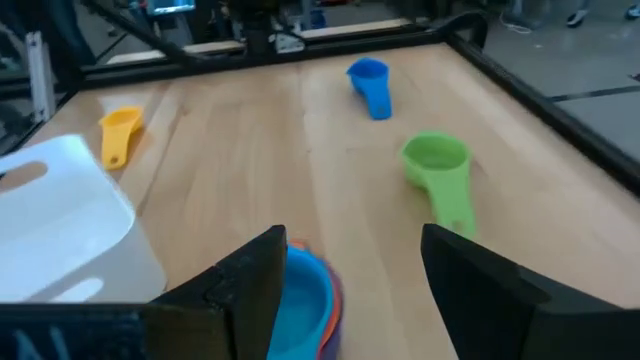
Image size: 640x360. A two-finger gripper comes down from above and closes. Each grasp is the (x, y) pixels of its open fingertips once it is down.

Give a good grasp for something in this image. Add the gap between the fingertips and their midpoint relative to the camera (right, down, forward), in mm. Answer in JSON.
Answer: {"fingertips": [[389, 179], [477, 178]], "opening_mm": 90, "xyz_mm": [116, -4, 338]}

